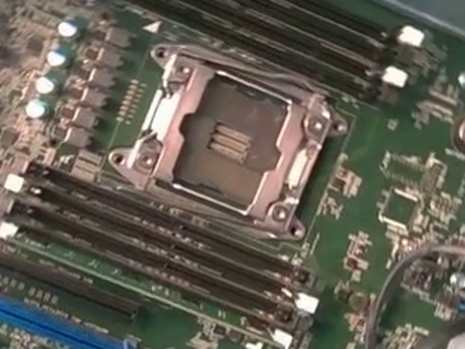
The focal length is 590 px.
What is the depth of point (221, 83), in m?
0.292
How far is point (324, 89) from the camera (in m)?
0.290
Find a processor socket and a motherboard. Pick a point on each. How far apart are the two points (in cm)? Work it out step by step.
Processor socket: pixel (232, 140), depth: about 29.5 cm
Motherboard: pixel (193, 148), depth: about 29.3 cm
Gap in the image plane: about 2.0 cm
Depth gap = 29.5 - 29.3 = 0.2 cm
Straight-line distance = sqrt(gap in the image plane^2 + depth gap^2) = sqrt(2.0^2 + 0.2^2) = 2.0 cm
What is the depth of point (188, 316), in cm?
29.8
